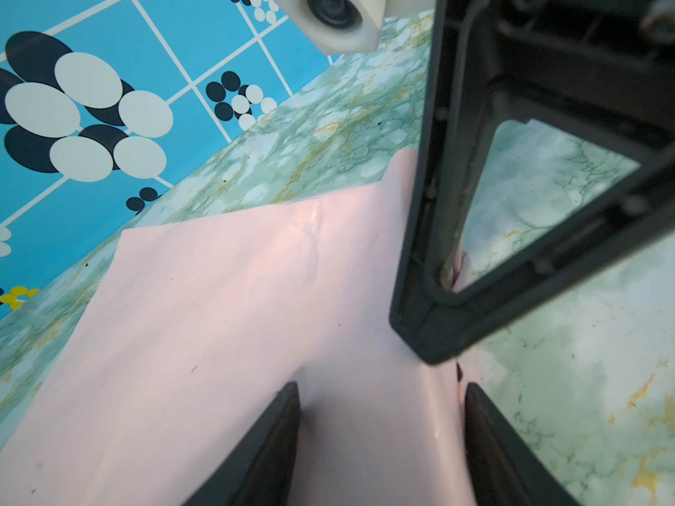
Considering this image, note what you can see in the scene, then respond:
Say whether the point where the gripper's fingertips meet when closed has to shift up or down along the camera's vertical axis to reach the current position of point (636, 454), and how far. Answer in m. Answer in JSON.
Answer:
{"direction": "down", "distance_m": 0.032}

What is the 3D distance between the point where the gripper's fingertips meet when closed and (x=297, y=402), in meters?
0.026

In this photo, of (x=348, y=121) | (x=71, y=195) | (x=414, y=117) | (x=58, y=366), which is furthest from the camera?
(x=71, y=195)

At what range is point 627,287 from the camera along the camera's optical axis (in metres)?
0.126

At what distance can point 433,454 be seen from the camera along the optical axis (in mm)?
67

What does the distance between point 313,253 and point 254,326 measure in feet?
0.123

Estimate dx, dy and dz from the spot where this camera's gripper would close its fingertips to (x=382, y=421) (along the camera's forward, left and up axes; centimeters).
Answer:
(-1.5, 0.1, 0.1)

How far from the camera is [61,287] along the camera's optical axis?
1.327 ft

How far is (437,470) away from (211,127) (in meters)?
0.485

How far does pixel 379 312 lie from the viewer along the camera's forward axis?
3.81 inches

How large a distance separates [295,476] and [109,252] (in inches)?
16.17

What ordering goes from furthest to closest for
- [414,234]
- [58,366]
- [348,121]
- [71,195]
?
[71,195] → [348,121] → [58,366] → [414,234]

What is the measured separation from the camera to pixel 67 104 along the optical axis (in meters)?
0.377

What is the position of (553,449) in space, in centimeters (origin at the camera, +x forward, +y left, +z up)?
(11.5, -9.4, -8.0)

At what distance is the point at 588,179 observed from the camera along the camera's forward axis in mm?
160

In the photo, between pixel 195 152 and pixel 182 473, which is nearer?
pixel 182 473

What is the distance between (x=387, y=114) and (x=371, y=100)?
40mm

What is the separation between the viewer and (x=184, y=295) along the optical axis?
150 millimetres

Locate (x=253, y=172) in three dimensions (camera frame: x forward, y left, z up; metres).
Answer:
(0.352, 0.097, 0.091)

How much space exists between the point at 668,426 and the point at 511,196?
0.434 ft

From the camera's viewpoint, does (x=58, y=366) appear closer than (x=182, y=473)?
No

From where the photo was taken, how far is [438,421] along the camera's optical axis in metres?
0.069

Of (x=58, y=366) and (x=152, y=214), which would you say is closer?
(x=58, y=366)

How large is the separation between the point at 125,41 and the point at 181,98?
7.1 cm

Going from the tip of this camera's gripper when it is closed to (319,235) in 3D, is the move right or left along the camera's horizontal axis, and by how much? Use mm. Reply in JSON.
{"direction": "left", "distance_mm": 21}

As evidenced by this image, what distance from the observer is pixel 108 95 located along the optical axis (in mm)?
385

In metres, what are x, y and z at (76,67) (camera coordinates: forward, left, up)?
(0.362, 0.293, 0.199)
